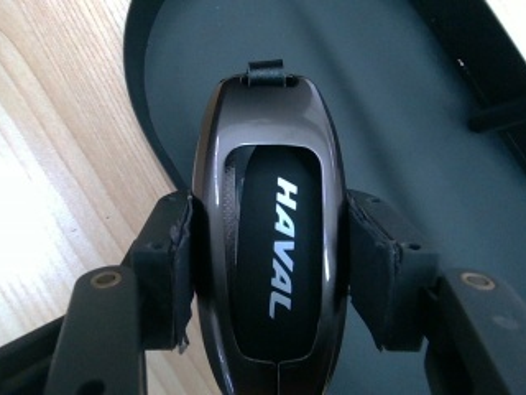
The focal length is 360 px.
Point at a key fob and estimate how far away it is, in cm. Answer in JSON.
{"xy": [268, 223], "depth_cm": 8.3}
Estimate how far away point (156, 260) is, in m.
0.066
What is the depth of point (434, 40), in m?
0.181
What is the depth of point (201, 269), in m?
0.086
